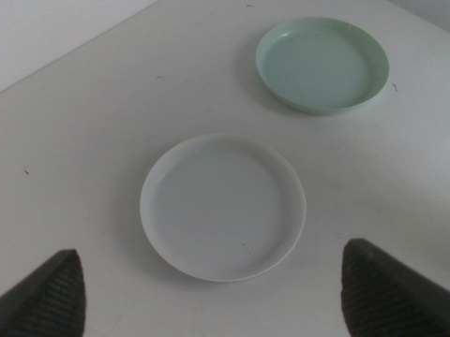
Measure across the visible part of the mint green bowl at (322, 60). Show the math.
Physical size ≈ 19.4 cm
Edges: (257, 65), (388, 65)
Size in pixels = 388 − 257 = 131 px
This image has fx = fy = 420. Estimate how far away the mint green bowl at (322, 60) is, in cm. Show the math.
Distance from the camera = focal length × physical size / size in pixels = 420 × 19.4 / 131 = 62.2 cm
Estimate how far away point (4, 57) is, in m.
0.577
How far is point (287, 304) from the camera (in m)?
0.444
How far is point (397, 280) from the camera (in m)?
0.092
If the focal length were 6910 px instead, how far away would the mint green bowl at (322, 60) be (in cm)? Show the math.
Distance from the camera = focal length × physical size / size in pixels = 6910 × 19.4 / 131 = 1023.3 cm
